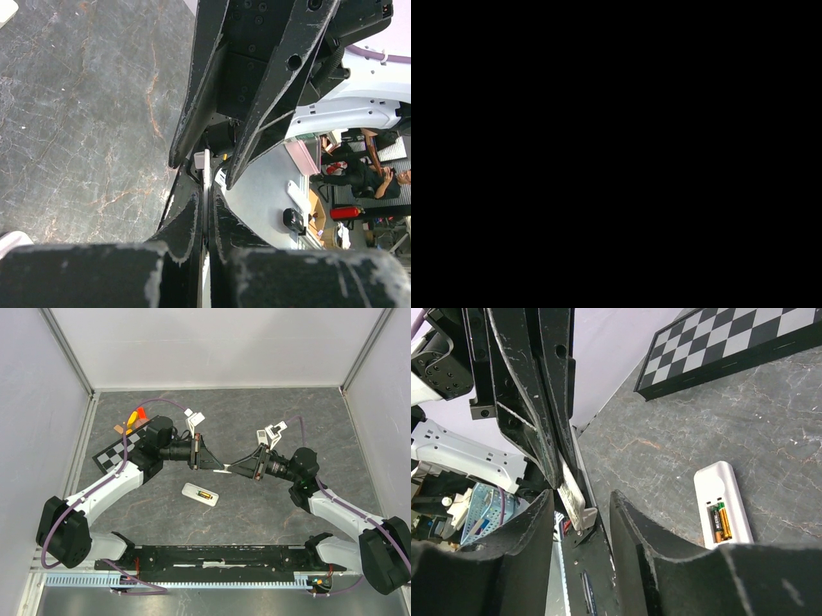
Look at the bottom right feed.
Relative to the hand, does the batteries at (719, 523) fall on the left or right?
right
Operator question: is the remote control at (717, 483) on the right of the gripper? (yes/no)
yes
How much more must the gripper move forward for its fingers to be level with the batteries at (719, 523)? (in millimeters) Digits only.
62
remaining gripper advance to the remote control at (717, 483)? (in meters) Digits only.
0.110
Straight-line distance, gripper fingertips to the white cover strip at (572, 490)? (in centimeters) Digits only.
0.5
